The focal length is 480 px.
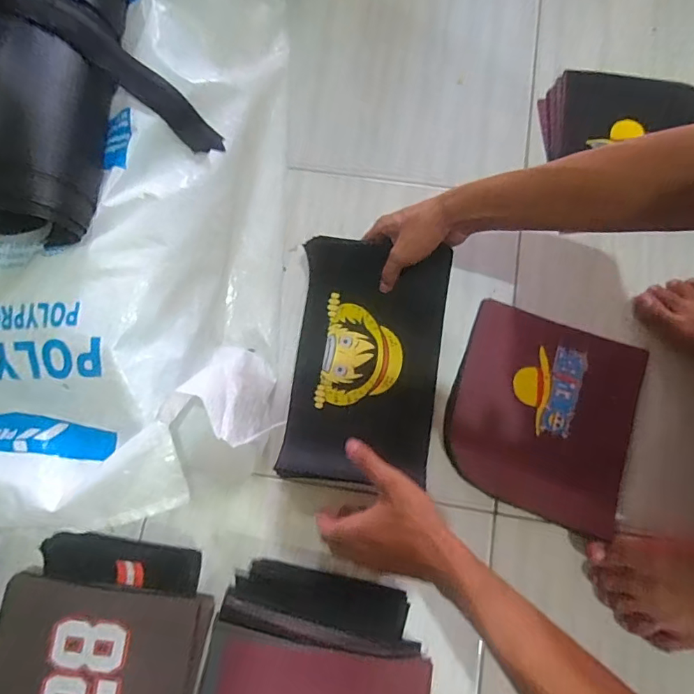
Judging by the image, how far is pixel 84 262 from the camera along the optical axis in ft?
1.668

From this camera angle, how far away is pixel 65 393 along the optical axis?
511 mm

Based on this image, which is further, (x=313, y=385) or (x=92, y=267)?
(x=313, y=385)

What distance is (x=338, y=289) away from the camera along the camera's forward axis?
0.582 meters

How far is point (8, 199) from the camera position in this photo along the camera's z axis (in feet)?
1.499

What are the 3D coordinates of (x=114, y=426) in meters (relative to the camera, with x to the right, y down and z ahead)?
(-0.226, 0.075, 0.505)

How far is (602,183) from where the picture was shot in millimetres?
377

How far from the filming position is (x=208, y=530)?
1.922 feet

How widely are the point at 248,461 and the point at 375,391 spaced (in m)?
0.172

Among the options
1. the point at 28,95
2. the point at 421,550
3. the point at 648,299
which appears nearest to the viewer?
the point at 421,550

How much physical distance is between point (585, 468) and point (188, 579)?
45.1cm

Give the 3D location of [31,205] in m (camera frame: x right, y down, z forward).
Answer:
(-0.288, -0.134, 0.461)

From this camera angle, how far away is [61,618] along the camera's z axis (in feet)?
1.804

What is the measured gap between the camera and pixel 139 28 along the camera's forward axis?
537 millimetres

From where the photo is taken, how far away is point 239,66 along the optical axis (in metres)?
0.596

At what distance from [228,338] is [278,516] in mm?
215

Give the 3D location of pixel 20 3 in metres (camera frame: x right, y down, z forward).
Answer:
(-0.316, -0.338, 0.470)

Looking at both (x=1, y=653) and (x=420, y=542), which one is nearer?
(x=420, y=542)

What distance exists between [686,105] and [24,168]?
0.813 meters

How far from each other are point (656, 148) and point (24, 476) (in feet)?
2.056

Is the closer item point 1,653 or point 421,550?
point 421,550

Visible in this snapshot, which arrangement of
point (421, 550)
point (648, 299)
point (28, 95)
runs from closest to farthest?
point (421, 550), point (28, 95), point (648, 299)

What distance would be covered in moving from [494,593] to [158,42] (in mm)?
649
